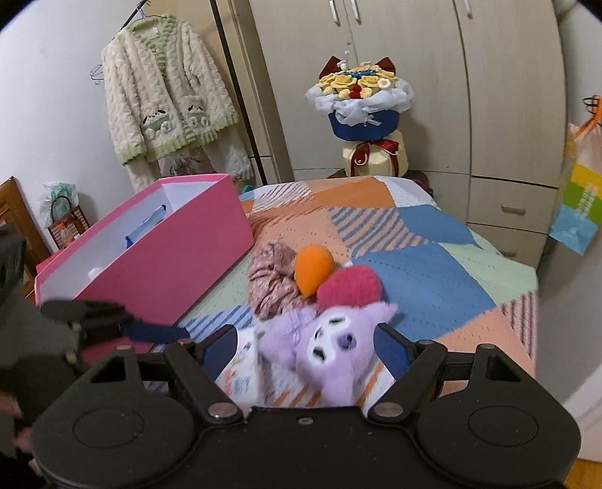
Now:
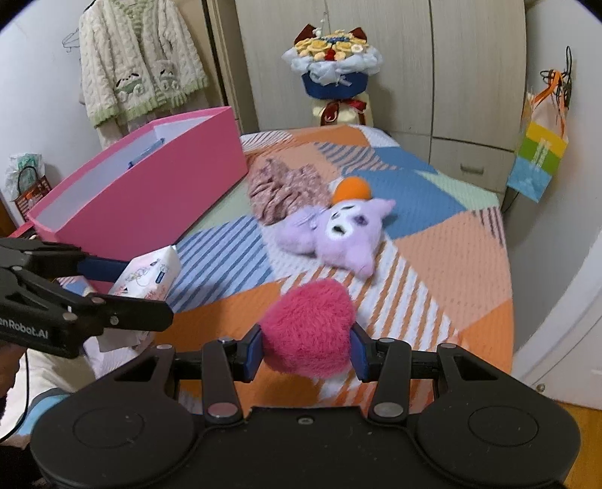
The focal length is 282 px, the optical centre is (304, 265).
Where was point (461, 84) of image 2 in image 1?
[499, 115]
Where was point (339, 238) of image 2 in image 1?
[318, 365]
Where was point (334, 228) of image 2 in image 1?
[314, 351]
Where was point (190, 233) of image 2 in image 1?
[189, 315]
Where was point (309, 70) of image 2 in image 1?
[334, 110]
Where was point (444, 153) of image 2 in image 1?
[484, 193]
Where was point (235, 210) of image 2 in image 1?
[234, 294]
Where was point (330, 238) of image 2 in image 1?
[309, 362]
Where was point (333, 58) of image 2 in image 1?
[359, 96]
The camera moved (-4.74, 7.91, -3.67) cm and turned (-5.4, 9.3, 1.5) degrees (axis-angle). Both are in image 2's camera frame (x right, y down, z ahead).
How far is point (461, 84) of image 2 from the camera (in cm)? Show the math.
In image 1: (499, 115)
Lens distortion: too large to triangulate
Estimated depth ≈ 69.2 cm
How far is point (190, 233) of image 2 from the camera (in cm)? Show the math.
In image 1: (189, 315)
Lens distortion: too large to triangulate
Estimated depth ≈ 32.6 cm
